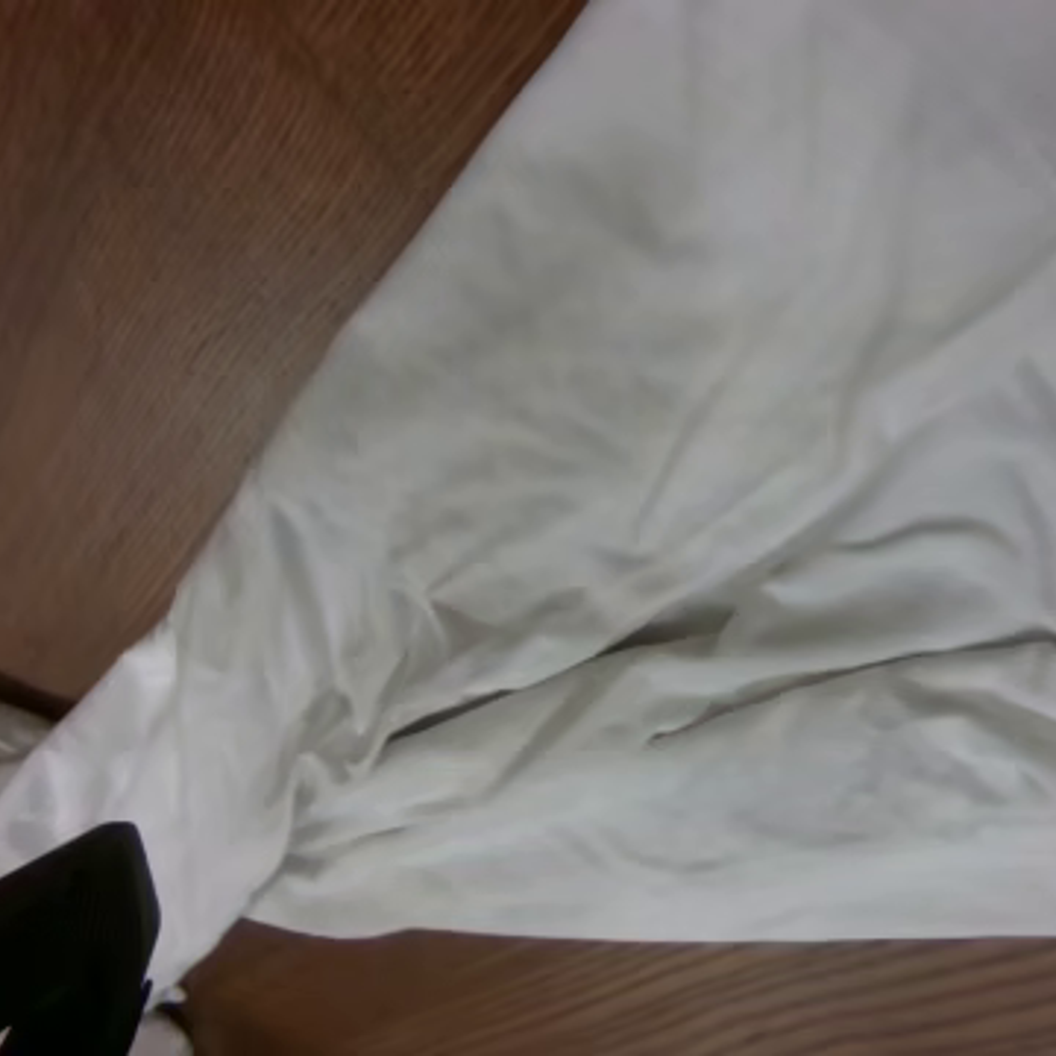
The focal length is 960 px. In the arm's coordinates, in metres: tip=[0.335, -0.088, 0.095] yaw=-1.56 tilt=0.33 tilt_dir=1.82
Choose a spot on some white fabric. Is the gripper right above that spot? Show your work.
White fabric: at (793, 561)
Where the gripper would land: (810, 452)
Error right in the picture ≈ -0.001 m
Error up in the picture ≈ -0.025 m
Picture right, in the arm's axes = (cos(yaw), sin(yaw)) = (cos(-1.56), sin(-1.56)) = (0.011, -1.000)
Picture up, in the arm's axes = (-sin(yaw), cos(yaw)) = (1.000, 0.011)
Move = error right × picture right + error up × picture up = -0.001 × (0.011, -1.000) + (-0.025) × (1.000, 0.011) = (-0.025, 0.001) m
New position = tip + move = (0.335, -0.088) + (-0.025, 0.001) = (0.310, -0.087) m
Length of the move = √((-0.025)² + 0.001²) = 0.025 m
Lined up (within 0.02 m)? 0.025 ≥ 0.02, so no
